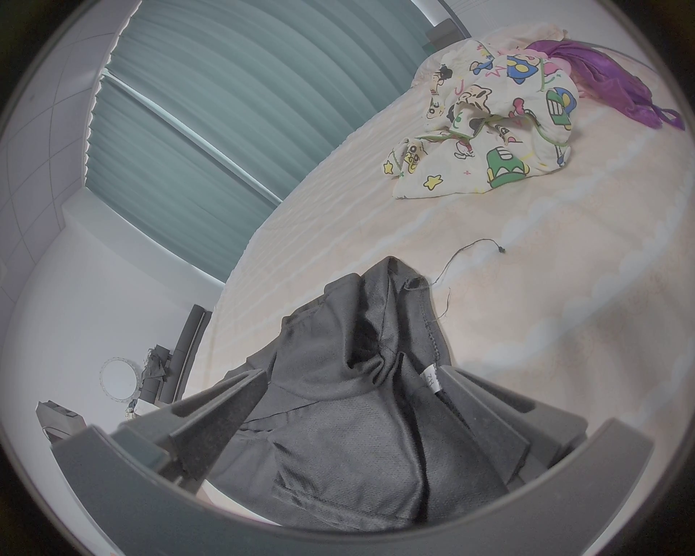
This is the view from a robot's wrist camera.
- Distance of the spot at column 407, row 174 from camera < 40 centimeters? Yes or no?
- yes
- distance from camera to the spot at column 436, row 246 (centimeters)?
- 16.3 centimeters
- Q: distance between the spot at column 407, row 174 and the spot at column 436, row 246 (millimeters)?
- 115 millimeters
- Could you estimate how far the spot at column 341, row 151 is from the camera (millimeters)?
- 770 millimeters
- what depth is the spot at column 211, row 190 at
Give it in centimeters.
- 137.5 centimeters
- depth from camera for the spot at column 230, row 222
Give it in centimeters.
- 164.6 centimeters
